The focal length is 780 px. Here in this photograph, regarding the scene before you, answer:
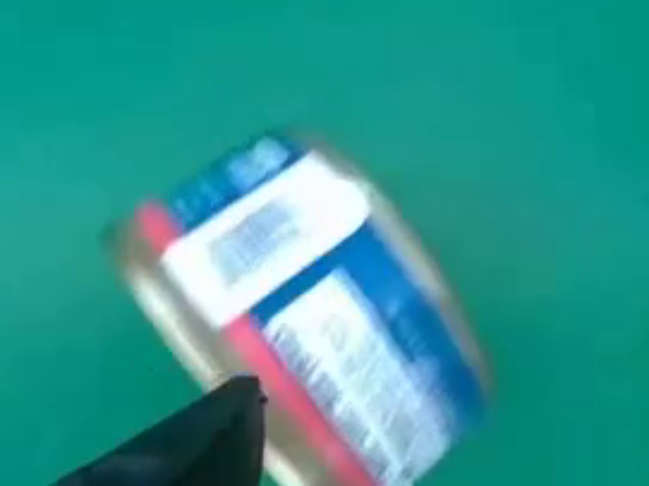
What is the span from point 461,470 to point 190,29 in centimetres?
14.0

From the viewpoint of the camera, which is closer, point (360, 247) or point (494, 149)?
point (360, 247)

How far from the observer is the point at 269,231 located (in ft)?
0.429

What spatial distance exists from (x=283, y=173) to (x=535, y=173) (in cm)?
10.7

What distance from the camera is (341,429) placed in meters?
0.125

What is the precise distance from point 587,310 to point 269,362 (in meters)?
0.128

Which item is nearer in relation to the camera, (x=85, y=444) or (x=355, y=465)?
(x=355, y=465)

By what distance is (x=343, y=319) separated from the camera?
0.127 m

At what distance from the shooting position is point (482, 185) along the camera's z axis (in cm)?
21.8

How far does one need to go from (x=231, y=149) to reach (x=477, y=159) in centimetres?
6.9

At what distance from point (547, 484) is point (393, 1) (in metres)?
0.143

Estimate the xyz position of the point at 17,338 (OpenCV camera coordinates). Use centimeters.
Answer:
(-7.9, 2.5, 20.5)

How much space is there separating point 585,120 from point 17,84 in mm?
156

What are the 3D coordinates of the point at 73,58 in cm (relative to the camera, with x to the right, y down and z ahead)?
(-6.5, -4.8, 20.9)

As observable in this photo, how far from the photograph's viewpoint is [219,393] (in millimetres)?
100

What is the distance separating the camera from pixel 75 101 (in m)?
0.209

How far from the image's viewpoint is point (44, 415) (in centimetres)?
20.4

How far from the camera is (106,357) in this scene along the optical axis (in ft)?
0.678

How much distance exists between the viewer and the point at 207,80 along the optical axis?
212mm

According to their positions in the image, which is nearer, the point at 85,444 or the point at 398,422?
the point at 398,422

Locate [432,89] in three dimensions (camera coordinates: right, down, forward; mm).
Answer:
(30, -43, 218)
